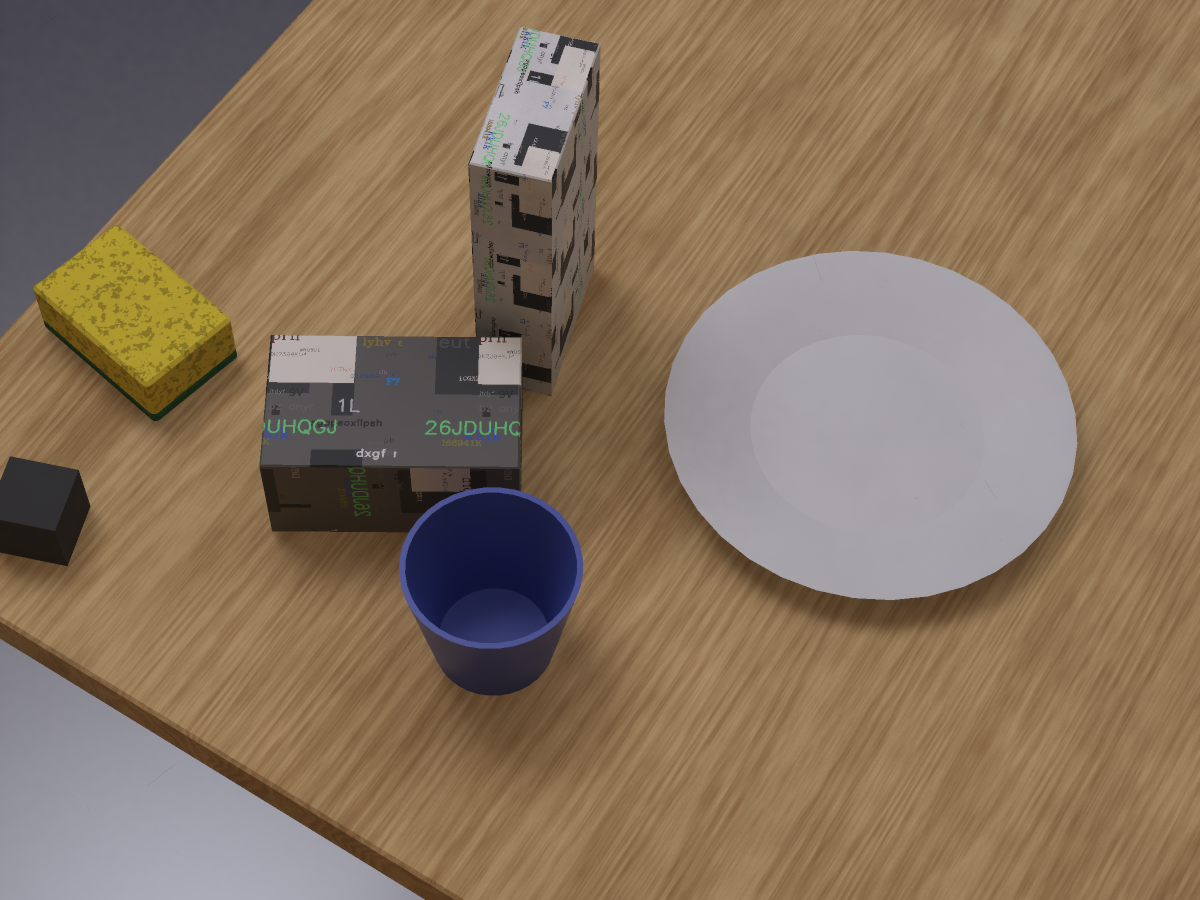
At what distance from the camera does the cube @ (x=41, y=510) appear (cm)?
Around 119.6 centimeters.
At what distance from the camera does point (x=530, y=529) appear (cm)?
Around 117.3 centimeters.
At what distance from the camera does the cup @ (x=491, y=586) appear (cm)?
Around 121.4 centimeters.
At what distance from the camera does the box @ (x=536, y=199) appear (cm)?
Around 113.7 centimeters.
At what distance from the camera does point (x=1155, y=737) appear (cm)?
Around 118.3 centimeters.
At what distance from the camera does point (x=417, y=606) appear (cm)?
Around 114.8 centimeters.
How far is point (x=861, y=252) from where the picture was taken (cm)?
Around 131.6 centimeters.
